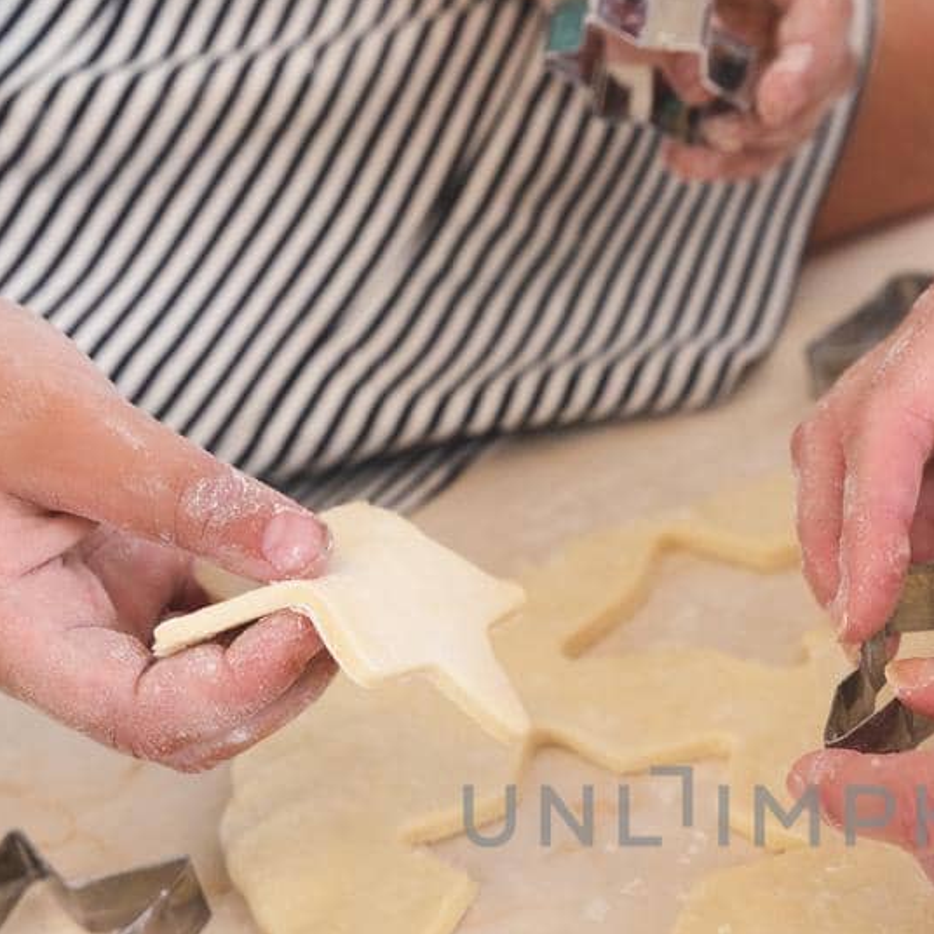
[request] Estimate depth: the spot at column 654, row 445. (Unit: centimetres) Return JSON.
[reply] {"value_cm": 87.2}
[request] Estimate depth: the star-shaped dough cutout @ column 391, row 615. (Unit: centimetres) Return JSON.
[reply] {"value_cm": 64.2}
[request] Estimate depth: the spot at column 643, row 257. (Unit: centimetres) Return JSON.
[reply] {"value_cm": 89.9}
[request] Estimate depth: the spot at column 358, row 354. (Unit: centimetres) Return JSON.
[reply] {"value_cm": 85.2}
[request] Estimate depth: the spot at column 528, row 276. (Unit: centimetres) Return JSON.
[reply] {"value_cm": 88.6}
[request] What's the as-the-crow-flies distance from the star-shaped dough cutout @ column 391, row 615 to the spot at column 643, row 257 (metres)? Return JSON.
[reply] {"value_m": 0.284}
